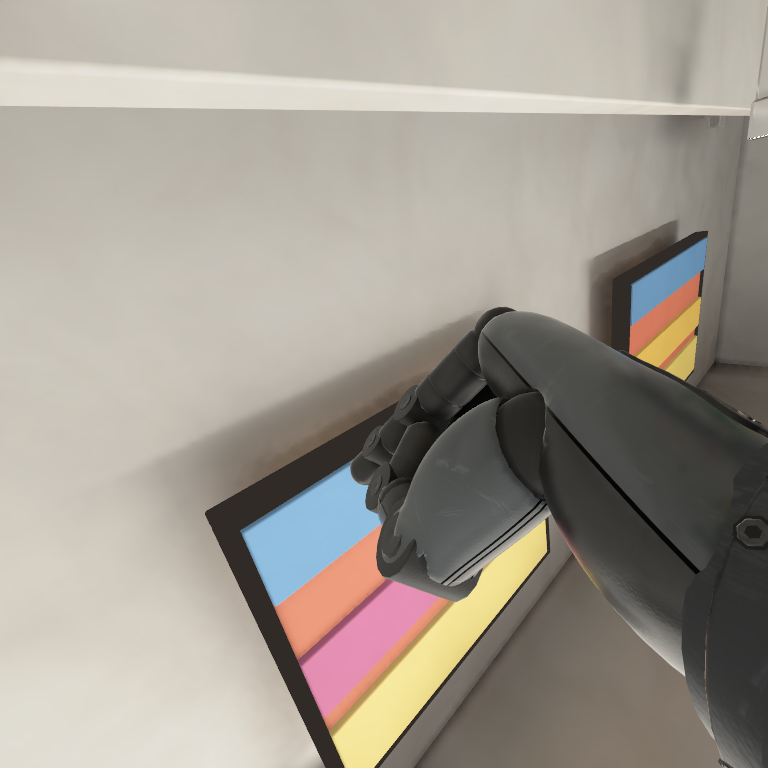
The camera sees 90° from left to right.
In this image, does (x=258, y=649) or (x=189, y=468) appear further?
(x=258, y=649)

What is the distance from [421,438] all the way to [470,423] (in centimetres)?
4.9

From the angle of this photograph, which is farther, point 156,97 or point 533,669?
point 533,669

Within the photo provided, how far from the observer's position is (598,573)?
63mm

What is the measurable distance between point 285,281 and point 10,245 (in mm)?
378

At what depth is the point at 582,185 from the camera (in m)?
1.404

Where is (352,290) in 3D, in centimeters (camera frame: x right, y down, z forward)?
(-6.9, -20.4, 83.1)

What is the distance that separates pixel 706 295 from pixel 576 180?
229.5cm

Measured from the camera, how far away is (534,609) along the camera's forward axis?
5.595ft

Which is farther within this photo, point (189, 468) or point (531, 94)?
point (189, 468)

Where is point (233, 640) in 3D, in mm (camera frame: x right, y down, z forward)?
(-308, 525, 780)

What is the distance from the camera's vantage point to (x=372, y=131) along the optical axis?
0.800 meters

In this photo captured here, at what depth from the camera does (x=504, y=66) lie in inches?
15.63

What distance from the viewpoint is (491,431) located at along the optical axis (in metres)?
0.085

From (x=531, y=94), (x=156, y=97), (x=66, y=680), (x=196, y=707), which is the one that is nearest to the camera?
(x=156, y=97)

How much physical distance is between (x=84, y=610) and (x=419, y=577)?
2.502 ft

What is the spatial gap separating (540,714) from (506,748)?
167mm

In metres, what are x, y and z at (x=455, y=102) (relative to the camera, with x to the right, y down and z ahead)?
(0.073, -0.287, 0.389)

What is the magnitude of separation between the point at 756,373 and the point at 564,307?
9.485ft

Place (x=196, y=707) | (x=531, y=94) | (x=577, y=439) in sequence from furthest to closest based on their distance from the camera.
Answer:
(x=196, y=707), (x=531, y=94), (x=577, y=439)

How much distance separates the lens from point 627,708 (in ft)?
4.335

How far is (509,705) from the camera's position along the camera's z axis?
1.398m

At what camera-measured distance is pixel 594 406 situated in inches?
2.74
